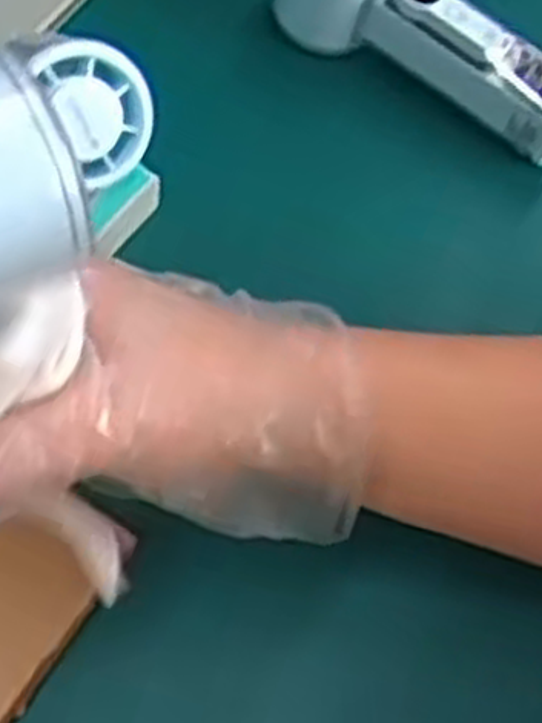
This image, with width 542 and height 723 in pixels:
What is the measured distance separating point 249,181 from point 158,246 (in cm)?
6.7

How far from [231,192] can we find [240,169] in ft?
0.05

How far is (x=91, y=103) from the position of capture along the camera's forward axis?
44.2cm

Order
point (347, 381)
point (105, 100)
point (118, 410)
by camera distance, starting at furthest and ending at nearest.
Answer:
point (105, 100)
point (347, 381)
point (118, 410)

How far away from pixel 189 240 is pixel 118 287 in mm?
305

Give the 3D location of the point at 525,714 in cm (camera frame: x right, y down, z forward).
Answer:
(9.5, 13.2, 43.9)

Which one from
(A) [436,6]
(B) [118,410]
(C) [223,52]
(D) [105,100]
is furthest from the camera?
(C) [223,52]

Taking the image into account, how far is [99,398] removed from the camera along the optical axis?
0.30m

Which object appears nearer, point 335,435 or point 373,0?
point 335,435

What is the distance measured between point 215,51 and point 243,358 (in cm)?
25.6

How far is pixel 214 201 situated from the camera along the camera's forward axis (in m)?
0.62

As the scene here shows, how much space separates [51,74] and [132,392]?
0.583 feet

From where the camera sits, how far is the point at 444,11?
0.49 m

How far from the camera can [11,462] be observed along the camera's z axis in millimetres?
294

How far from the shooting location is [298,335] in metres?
0.35

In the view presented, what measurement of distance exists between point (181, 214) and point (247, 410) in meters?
0.32

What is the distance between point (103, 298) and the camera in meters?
0.32

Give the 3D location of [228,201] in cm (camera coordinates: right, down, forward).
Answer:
(-2.2, -8.3, 61.5)

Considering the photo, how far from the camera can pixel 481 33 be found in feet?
1.61

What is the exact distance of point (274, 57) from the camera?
0.54 meters

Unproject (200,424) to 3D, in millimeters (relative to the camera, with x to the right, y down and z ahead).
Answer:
(-18, 17, 312)

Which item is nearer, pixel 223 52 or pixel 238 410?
pixel 238 410

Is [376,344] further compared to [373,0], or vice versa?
[373,0]
